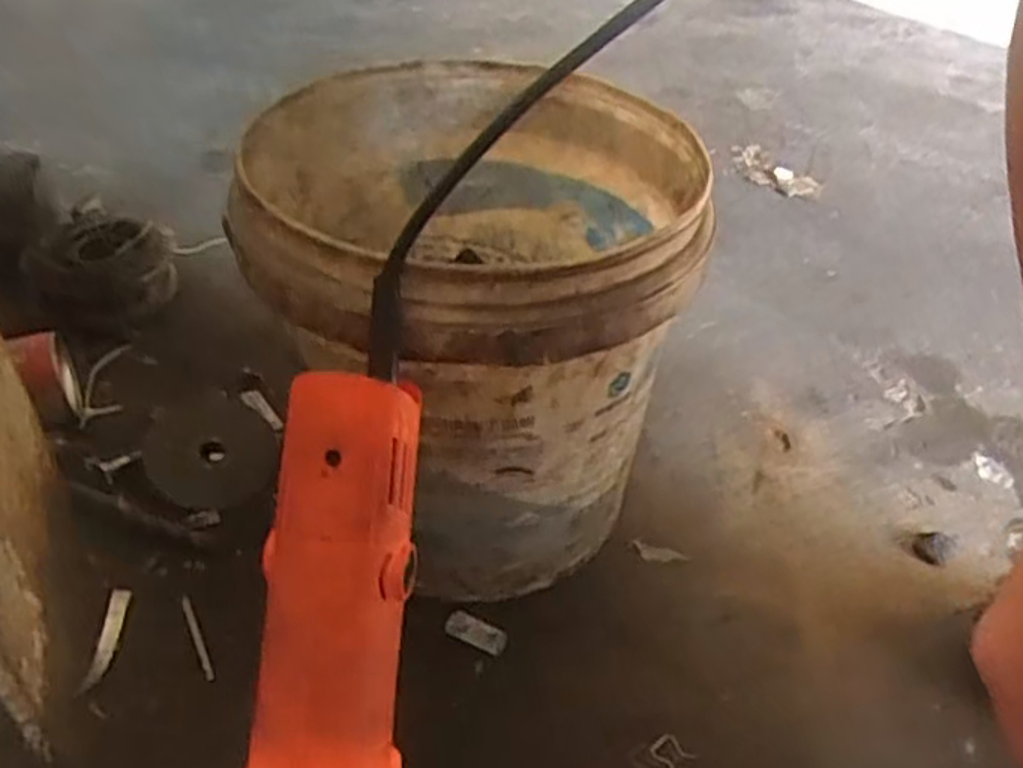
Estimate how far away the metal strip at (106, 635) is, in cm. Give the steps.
Opposite edges: (120, 588), (86, 692)
Actual size ≈ 6.4 cm
Size in pixels = √((120 − 86)² + (692 − 588)²) = 109 px
Focal length ≈ 880 px
Depth = focal length × actual size / size in pixels = 880 × 6.4 / 109 = 51.7 cm
